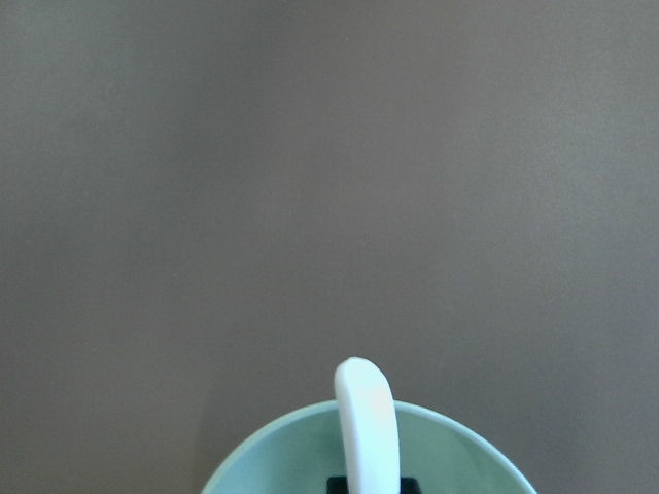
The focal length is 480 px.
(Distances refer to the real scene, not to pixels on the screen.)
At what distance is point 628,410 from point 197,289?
221 mm

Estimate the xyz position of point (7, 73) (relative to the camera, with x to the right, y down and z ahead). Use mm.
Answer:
(-228, -122, 335)

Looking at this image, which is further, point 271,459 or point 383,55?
point 383,55

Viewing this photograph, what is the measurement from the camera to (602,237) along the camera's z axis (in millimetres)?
243

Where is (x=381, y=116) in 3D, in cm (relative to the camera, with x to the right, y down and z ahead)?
(3.0, -7.7, 28.3)

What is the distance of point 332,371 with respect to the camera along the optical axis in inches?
9.42

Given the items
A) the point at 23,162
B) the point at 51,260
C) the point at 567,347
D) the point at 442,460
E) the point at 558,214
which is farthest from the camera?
the point at 23,162

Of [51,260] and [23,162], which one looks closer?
[51,260]

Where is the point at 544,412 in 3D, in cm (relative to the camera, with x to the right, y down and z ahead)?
(9.9, 7.7, 22.1)

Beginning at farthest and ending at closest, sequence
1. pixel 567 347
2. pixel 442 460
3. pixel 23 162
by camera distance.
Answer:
pixel 23 162 → pixel 567 347 → pixel 442 460

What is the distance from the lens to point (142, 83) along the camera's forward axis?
31.5 centimetres

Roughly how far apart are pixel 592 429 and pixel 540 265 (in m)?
0.08

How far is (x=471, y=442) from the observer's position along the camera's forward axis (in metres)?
0.20

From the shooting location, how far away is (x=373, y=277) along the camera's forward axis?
252mm

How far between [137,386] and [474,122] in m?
0.23

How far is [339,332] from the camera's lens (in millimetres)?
245

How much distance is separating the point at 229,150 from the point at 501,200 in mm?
161

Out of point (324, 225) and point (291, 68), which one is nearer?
point (324, 225)

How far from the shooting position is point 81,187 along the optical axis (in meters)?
0.29

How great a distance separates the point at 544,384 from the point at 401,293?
0.08m

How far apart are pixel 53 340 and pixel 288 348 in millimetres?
134

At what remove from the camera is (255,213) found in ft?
0.90

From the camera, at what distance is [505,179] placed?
260 millimetres
